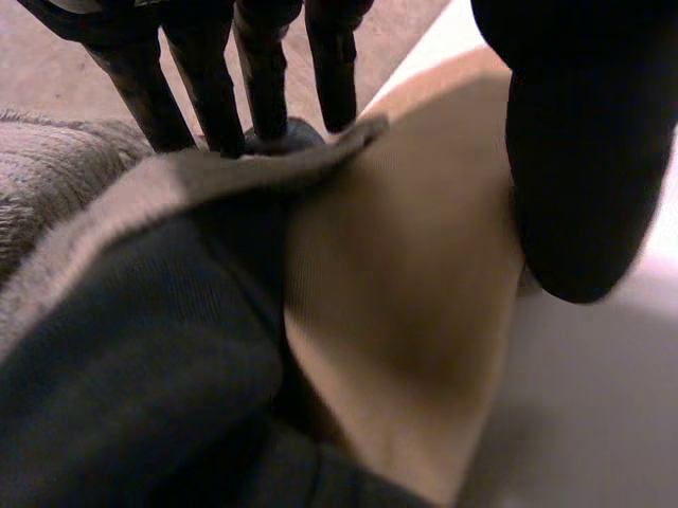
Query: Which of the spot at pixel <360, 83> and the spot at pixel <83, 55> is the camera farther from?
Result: spot at pixel <360, 83>
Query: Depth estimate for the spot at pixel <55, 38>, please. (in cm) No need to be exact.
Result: 42
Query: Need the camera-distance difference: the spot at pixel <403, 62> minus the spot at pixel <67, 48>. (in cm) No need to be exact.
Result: 13
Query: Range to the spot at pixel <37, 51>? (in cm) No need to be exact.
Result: 42
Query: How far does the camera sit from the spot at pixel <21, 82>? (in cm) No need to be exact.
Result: 41
